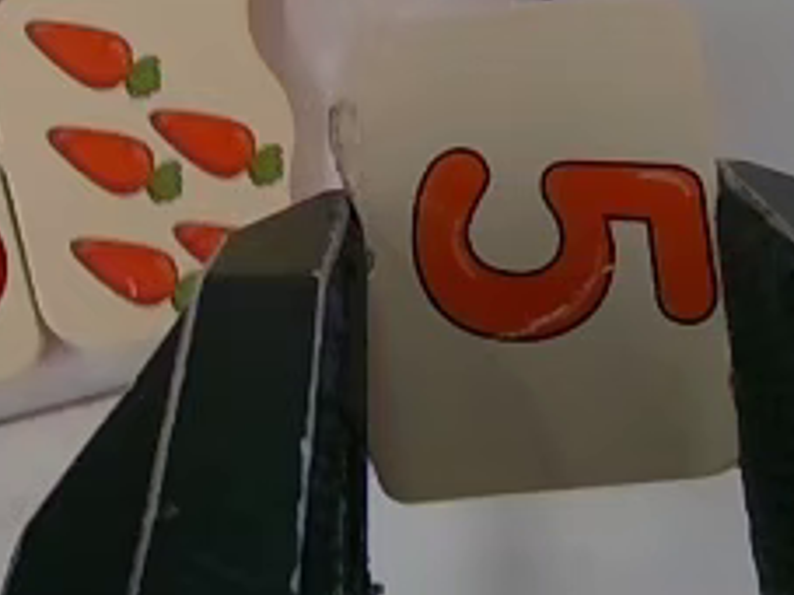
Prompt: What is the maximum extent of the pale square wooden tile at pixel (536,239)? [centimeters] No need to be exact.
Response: roughly 3 cm

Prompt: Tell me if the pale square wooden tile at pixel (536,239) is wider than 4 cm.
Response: no

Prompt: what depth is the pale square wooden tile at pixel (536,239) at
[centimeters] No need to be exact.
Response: roughly 10 cm

